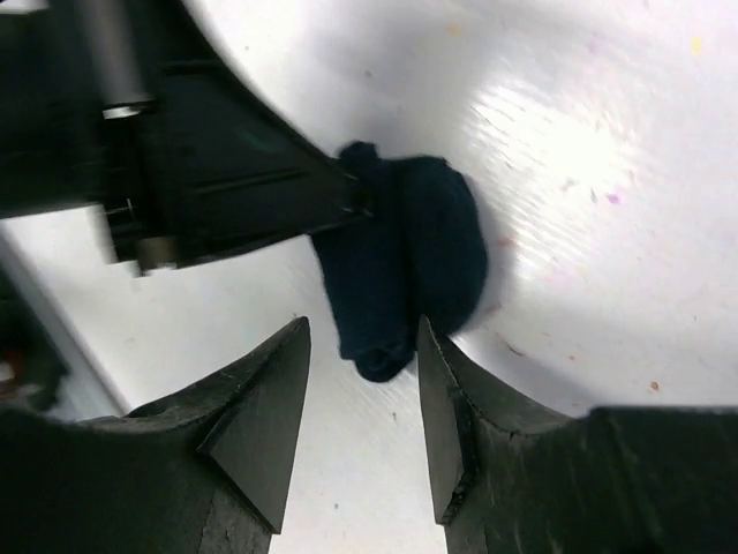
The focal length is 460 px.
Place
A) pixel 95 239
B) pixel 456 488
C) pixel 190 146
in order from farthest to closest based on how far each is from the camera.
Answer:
1. pixel 95 239
2. pixel 190 146
3. pixel 456 488

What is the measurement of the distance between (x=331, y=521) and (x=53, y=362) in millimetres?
297

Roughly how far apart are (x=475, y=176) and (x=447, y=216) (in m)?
0.023

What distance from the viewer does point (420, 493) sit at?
0.673 ft

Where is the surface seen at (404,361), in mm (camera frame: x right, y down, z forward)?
(11, 37, 195)

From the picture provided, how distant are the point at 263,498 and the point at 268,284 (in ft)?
0.555

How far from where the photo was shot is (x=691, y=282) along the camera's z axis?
0.148 m

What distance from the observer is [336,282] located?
0.195 meters

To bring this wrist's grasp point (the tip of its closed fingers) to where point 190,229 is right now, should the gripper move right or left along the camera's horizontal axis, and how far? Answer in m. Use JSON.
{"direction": "left", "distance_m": 0.054}

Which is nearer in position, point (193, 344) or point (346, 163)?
point (346, 163)

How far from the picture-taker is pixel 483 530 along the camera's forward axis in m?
0.066

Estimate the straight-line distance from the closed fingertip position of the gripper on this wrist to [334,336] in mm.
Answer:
82

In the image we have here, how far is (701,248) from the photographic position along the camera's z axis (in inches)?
5.75

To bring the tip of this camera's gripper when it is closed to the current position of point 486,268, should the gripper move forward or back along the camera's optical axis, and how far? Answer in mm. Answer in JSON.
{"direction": "forward", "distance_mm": 33}

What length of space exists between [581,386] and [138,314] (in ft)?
0.961

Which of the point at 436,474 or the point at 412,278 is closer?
the point at 436,474

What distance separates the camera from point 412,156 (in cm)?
20.1

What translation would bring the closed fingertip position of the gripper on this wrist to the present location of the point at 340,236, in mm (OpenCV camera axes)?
(-11, -35, 44)

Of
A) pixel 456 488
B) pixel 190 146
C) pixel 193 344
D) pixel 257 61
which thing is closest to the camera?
pixel 456 488

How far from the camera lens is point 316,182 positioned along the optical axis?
173mm

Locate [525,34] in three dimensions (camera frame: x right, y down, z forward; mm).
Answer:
(57, -93, 174)

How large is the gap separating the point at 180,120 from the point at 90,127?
0.080 feet

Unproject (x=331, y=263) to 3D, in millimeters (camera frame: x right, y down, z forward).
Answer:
(-20, -5, 196)

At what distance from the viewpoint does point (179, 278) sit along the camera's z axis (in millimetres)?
297

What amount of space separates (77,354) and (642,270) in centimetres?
41.1

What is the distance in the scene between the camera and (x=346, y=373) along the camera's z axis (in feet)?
0.739

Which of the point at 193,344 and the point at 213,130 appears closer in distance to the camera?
the point at 213,130
